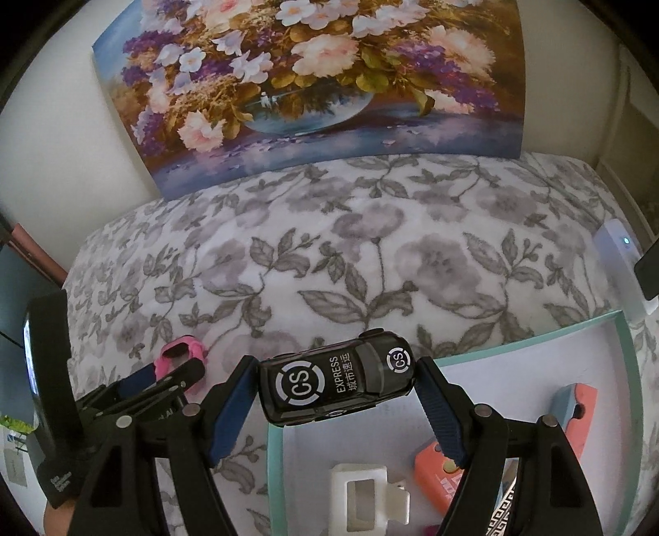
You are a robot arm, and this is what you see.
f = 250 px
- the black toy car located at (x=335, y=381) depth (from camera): 90 mm
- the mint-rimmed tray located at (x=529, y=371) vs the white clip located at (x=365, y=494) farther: The mint-rimmed tray
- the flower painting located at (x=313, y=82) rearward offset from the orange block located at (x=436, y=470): 111 mm
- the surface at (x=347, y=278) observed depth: 212 mm
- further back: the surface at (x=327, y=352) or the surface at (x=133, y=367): The surface at (x=133, y=367)
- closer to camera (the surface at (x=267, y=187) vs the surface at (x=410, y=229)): The surface at (x=410, y=229)
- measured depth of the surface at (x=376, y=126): 258 mm
